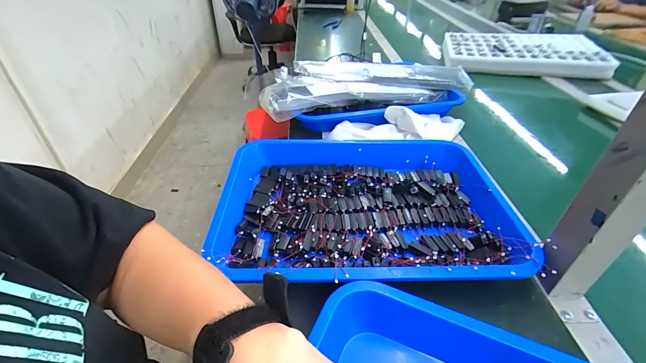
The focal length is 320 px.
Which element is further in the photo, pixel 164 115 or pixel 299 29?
pixel 164 115

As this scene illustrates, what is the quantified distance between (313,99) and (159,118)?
4.944 ft

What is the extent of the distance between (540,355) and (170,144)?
6.233 ft

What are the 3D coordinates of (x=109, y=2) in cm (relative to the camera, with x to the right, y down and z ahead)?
(-97.2, -81.5, 143.8)

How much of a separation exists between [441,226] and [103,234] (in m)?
0.371

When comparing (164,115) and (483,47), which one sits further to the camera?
(164,115)

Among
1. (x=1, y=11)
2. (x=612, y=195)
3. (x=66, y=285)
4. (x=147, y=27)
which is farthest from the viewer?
(x=147, y=27)

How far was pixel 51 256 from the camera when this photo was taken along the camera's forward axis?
0.206 meters

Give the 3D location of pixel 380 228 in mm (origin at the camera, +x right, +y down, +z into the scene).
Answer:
(75, 60, 408)

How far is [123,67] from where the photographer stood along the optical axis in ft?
5.002

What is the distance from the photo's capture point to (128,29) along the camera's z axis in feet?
5.150

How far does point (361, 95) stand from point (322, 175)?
232mm

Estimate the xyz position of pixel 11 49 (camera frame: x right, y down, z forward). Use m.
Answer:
(-0.947, -0.402, 0.961)

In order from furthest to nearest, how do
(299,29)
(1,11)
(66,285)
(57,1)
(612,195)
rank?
(299,29), (57,1), (1,11), (612,195), (66,285)

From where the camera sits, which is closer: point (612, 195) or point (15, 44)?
point (612, 195)

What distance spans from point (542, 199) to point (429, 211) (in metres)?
0.404

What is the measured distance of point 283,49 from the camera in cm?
256.0

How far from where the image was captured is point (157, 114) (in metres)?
1.781

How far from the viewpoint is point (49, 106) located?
1086mm

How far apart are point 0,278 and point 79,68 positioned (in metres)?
1.394

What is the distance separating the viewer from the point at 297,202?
0.435 m

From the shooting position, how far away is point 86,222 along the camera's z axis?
0.241 m

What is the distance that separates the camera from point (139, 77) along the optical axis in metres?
1.691
